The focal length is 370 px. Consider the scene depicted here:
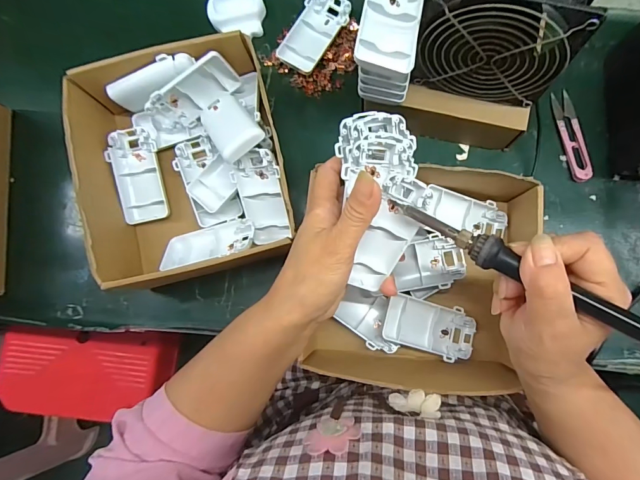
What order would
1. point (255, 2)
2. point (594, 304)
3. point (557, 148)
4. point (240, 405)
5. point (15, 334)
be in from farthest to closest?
point (15, 334)
point (255, 2)
point (557, 148)
point (240, 405)
point (594, 304)

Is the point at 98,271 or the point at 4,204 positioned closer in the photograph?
the point at 98,271

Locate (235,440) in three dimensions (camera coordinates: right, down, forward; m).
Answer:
(-0.070, 0.170, 0.324)

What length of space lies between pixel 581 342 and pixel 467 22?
0.234 metres

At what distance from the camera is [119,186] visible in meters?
0.402

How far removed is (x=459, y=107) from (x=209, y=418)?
35.2cm

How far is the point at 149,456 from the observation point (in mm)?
307

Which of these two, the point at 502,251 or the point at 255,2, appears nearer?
the point at 502,251

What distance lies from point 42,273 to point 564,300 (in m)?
0.503

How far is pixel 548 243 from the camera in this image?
0.683ft

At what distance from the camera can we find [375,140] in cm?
26.5

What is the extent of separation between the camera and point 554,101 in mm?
385

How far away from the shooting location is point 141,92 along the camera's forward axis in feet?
1.285

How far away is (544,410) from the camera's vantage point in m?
0.261

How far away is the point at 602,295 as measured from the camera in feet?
0.673

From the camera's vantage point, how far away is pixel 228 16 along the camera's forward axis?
1.397ft

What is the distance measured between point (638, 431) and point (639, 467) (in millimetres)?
24

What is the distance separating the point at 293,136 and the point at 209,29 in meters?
0.159

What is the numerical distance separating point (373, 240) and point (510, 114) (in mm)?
195

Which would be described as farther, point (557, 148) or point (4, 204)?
point (4, 204)

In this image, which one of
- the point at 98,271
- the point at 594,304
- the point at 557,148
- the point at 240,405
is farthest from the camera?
the point at 557,148

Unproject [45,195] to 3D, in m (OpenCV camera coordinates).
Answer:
(-0.307, -0.050, 0.455)

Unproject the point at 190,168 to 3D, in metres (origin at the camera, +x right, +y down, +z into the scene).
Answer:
(-0.135, -0.076, 0.411)
